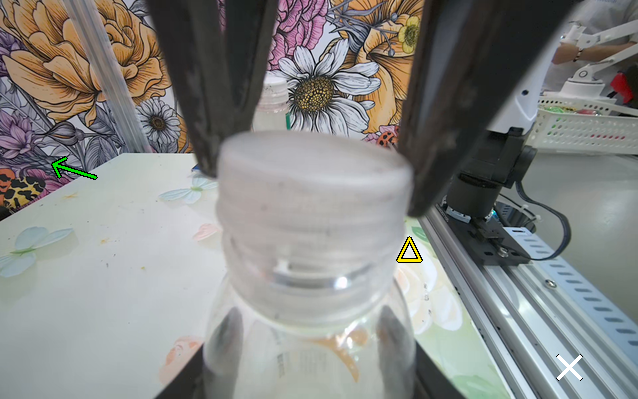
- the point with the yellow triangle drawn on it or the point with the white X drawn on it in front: the point with the white X drawn on it
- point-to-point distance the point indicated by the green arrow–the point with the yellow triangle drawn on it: 27.8 in
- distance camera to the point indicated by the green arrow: 18.4 in
